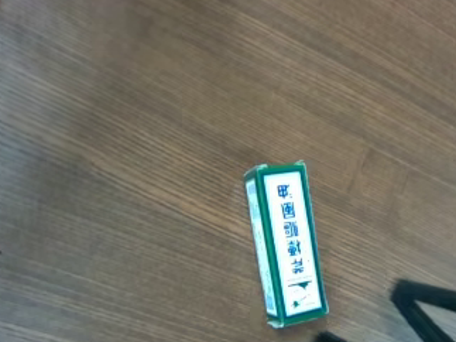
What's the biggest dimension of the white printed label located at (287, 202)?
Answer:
3.3 in
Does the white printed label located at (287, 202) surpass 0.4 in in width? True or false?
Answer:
true
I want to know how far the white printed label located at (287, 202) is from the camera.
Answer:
10.7 in
